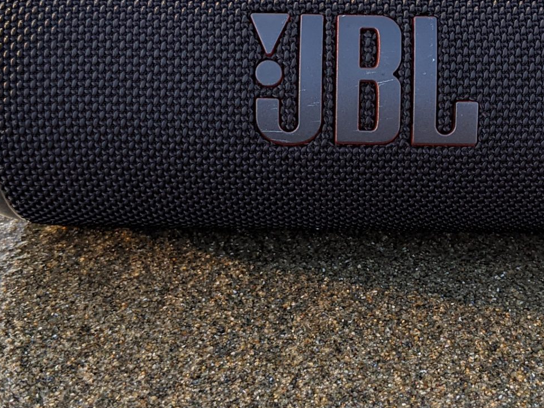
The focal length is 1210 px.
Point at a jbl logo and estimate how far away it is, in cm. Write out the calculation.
Position in the image: (354, 82)
Opposite edges: (257, 65), (478, 108)
Size in the image = √((478 - 257)² + (108 - 65)²) = 225 px
Real size ≈ 5.0 cm
Distance from the camera = focal length · real size / size in the image = 1210 · 5.0 / 225 = 26.9 cm
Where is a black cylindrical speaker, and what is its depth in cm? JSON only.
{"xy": [341, 88], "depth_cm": 26.6}
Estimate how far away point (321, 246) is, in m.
0.302
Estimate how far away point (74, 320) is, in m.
0.279
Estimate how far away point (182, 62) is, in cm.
26.7
